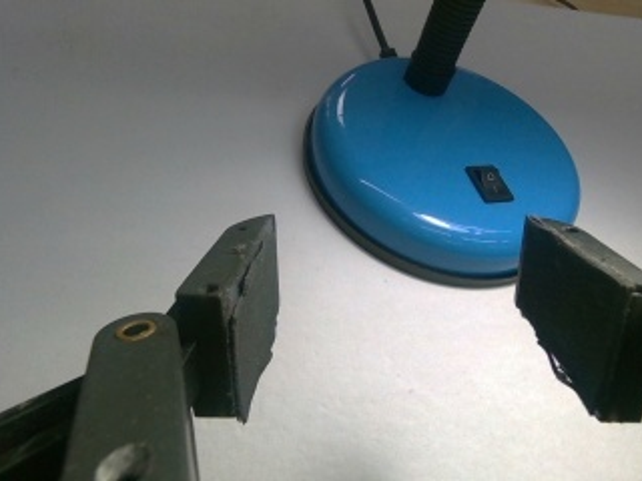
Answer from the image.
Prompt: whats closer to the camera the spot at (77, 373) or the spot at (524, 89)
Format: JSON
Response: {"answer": "spot at (77, 373)"}

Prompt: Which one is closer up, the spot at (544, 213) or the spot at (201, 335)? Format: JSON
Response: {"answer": "spot at (201, 335)"}

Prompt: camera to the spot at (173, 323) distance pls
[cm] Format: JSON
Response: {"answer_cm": 7}

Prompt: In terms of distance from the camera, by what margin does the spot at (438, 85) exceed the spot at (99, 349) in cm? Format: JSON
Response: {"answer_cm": 15}

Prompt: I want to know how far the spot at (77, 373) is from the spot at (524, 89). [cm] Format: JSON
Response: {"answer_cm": 30}

